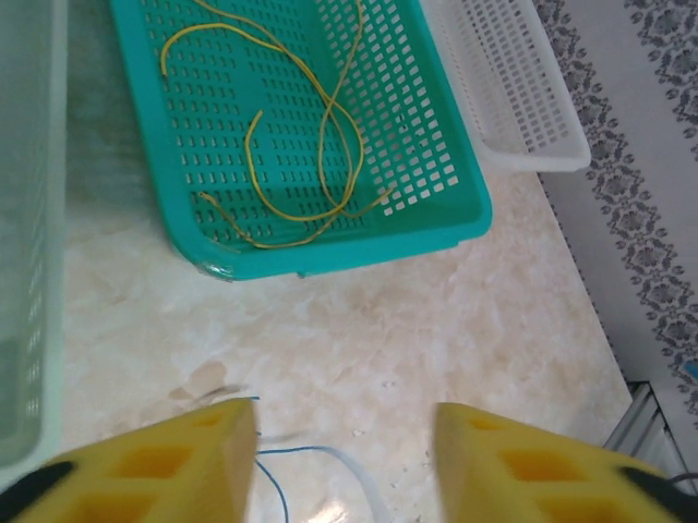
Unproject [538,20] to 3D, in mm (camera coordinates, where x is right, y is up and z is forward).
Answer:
(254, 317, 549)

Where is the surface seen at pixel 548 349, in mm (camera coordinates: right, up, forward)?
(260, -106, 537)

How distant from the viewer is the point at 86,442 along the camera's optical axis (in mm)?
233

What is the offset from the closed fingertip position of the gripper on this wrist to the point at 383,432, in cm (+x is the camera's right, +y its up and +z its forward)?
(3.3, -10.3, 25.8)

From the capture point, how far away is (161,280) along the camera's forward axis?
0.282 m

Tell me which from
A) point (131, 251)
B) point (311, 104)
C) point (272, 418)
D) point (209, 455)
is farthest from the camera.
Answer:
point (311, 104)

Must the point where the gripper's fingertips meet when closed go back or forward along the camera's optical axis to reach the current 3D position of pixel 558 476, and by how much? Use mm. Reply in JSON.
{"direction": "back", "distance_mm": 27}

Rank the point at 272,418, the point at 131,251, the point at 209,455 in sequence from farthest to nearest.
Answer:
the point at 272,418, the point at 131,251, the point at 209,455

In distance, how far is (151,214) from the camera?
290 mm

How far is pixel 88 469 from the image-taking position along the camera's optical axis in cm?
6.3

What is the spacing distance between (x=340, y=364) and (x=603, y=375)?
459mm

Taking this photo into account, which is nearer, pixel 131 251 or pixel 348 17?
pixel 131 251

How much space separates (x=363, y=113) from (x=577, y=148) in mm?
291

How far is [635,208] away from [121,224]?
69.6cm

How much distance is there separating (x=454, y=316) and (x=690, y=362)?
45.7cm

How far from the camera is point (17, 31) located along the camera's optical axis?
27.0 centimetres

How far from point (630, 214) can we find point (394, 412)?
1.738ft

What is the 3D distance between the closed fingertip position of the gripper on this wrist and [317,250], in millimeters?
146

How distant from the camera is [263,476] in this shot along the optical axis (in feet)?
0.934

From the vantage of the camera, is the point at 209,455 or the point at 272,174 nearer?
the point at 209,455

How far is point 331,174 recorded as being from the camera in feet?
1.308

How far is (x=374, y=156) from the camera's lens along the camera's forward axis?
1.337 feet

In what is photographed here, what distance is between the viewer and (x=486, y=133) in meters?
0.594

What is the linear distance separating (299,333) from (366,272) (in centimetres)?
9.4

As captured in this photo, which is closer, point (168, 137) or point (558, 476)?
point (558, 476)

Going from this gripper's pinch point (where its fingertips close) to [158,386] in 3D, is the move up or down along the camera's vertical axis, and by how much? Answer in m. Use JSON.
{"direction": "down", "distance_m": 0.040}

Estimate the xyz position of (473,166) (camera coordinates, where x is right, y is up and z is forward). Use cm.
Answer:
(10.9, 8.2, 35.4)
